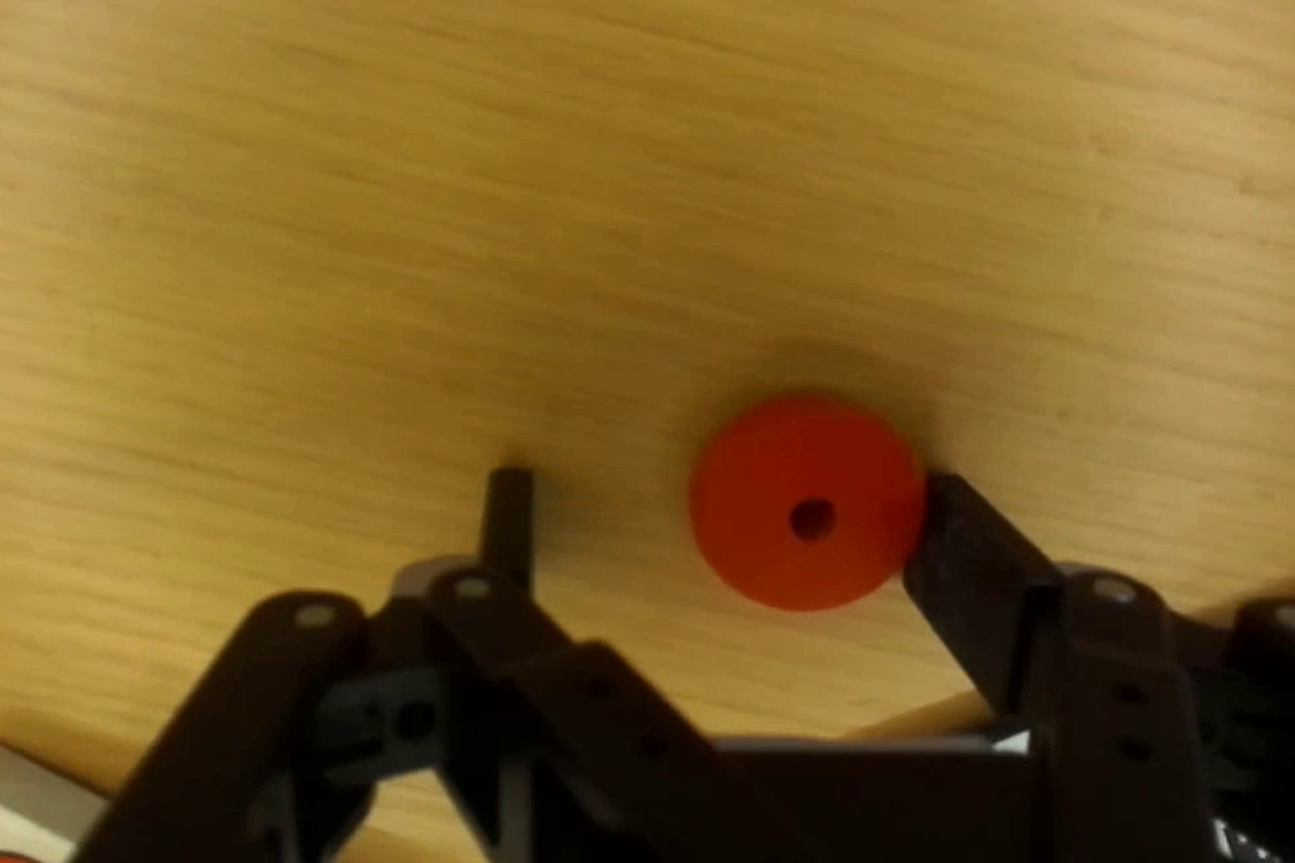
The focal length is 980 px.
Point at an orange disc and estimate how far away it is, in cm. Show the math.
Position in the image: (810, 474)
Edges: (690, 503), (923, 503)
Size in the image = 923 - 690 = 233 px
Real size ~ 3.7 cm
Depth = focal length * real size / size in the image = 980 * 3.7 / 233 = 15.6 cm
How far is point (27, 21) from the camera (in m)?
0.144
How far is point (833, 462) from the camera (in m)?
0.153
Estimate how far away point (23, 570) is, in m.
0.173
